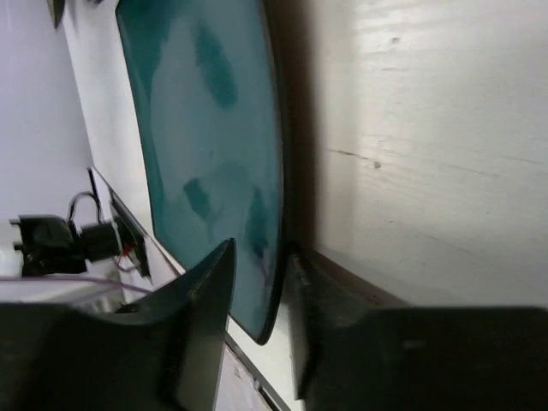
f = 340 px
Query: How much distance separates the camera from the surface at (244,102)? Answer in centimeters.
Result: 15.4 centimeters.
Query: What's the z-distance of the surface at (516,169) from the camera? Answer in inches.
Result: 2.9 inches.
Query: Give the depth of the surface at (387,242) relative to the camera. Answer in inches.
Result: 4.3 inches.
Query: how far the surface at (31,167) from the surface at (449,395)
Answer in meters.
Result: 0.879 meters.
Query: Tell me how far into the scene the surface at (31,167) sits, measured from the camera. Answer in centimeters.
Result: 71.5 centimeters.
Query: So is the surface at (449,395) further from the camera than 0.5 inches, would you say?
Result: Yes.
